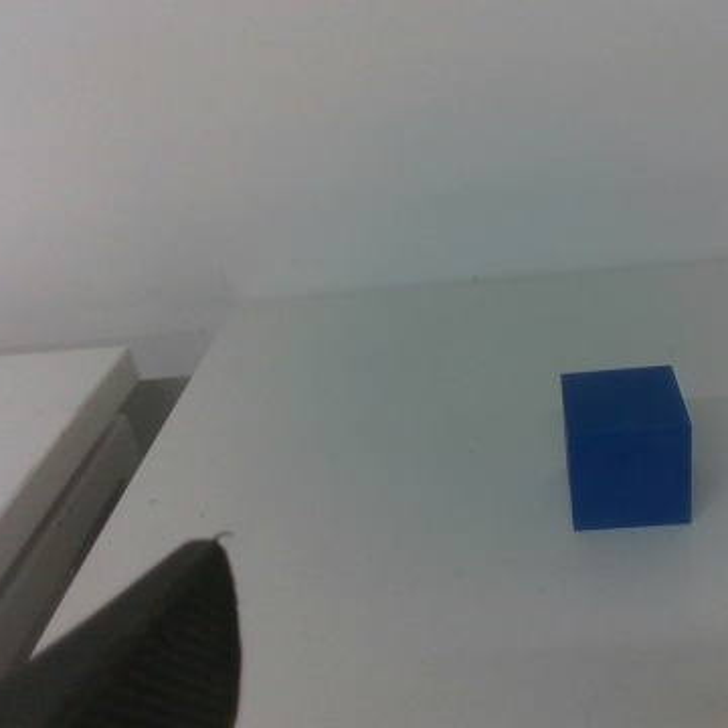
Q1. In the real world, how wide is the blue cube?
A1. 5.0 centimetres

